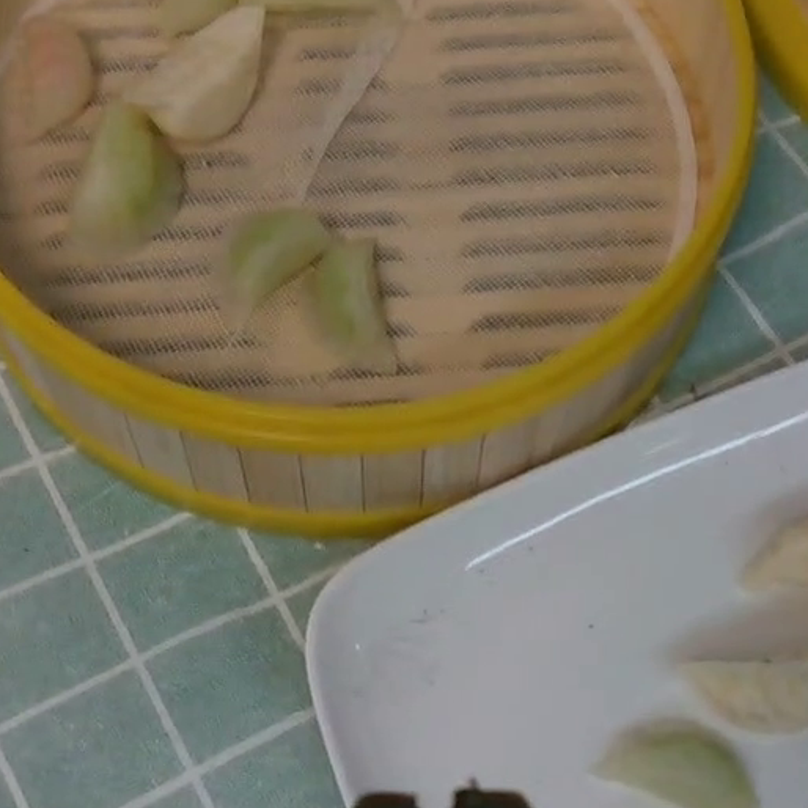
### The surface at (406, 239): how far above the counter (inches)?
1.0 inches.

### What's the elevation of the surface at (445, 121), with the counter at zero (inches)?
1.1 inches.

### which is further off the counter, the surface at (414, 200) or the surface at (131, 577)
The surface at (414, 200).

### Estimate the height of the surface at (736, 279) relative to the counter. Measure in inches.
0.0 inches.

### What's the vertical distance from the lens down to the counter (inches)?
16.3 inches.

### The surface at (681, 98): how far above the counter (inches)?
1.3 inches.

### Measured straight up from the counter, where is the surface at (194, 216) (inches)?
1.3 inches.

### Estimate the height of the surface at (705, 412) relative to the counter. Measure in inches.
0.8 inches.

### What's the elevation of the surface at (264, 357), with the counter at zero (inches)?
1.1 inches.

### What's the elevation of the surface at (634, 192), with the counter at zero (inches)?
1.0 inches.

